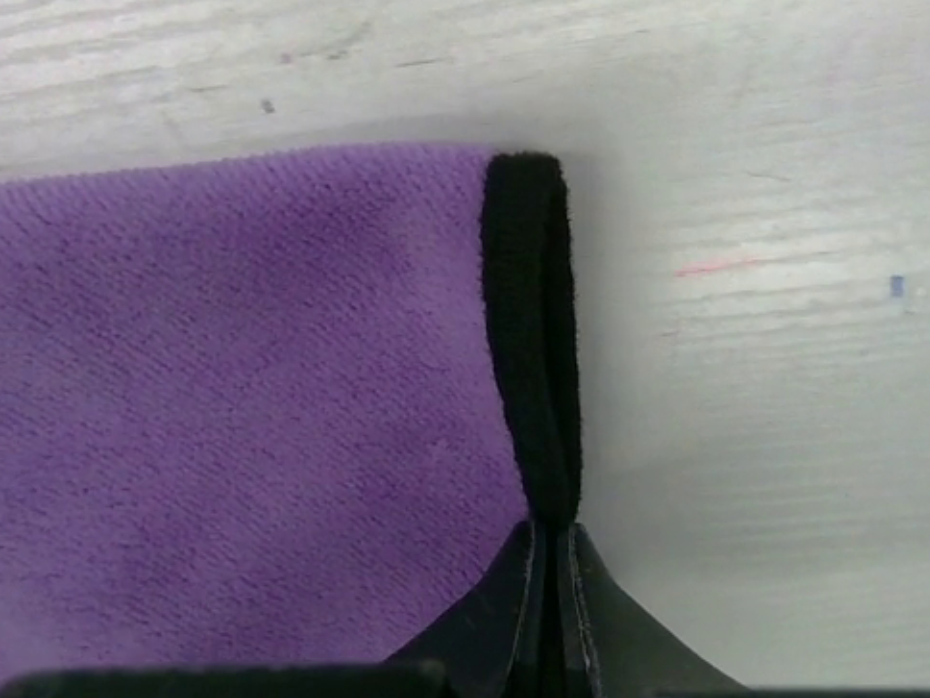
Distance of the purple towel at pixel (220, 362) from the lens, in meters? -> 0.139 m
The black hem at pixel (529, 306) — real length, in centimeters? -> 6.4 cm
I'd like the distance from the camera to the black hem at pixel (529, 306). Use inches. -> 4.9 in
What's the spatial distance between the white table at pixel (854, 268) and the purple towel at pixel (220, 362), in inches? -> 4.6 in
